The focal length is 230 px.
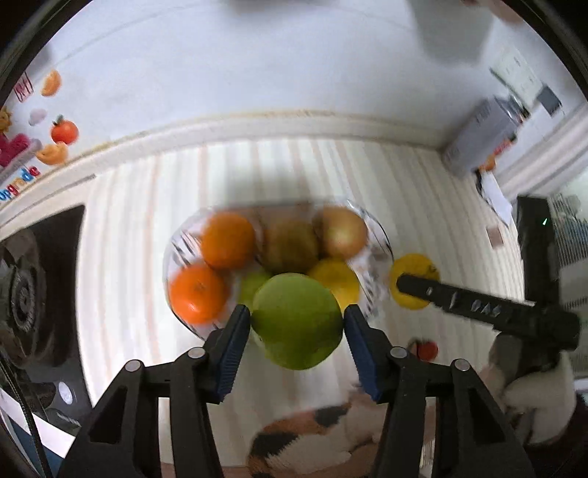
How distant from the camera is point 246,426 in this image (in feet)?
0.695

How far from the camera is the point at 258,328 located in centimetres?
10.7

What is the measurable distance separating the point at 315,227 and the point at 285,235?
0.129ft

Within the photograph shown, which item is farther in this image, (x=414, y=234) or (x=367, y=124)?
(x=367, y=124)

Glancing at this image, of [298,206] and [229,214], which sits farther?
[298,206]

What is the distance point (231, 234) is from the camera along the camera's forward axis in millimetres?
227

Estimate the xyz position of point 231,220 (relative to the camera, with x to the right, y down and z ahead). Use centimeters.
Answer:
(-6.7, -3.1, 22.9)

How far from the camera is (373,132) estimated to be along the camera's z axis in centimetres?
38.0

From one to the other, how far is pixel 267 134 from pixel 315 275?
261 millimetres

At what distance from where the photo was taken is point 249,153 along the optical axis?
32.8cm

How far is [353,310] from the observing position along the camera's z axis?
0.105 m

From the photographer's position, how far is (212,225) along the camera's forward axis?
0.228 m

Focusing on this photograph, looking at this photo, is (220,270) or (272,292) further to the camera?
(220,270)

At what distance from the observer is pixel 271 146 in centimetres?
33.8

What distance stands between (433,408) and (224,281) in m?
0.344

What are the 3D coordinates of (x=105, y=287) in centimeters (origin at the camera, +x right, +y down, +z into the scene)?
(-26.7, 5.3, 23.0)

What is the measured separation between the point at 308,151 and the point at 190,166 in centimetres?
19.1
